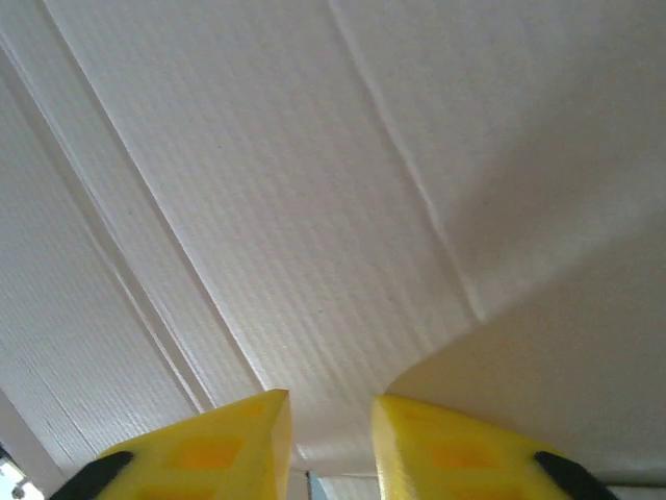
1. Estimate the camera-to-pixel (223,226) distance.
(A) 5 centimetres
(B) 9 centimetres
B
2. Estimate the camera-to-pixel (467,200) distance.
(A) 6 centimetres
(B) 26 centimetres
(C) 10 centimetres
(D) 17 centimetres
A
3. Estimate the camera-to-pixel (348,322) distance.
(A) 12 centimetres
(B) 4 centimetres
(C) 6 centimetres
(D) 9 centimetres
D
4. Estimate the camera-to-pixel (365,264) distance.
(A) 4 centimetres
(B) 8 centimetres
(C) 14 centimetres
B
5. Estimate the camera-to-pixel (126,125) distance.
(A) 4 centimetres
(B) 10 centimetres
B
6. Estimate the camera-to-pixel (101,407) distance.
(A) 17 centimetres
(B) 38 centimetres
A
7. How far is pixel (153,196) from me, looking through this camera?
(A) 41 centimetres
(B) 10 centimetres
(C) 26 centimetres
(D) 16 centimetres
B
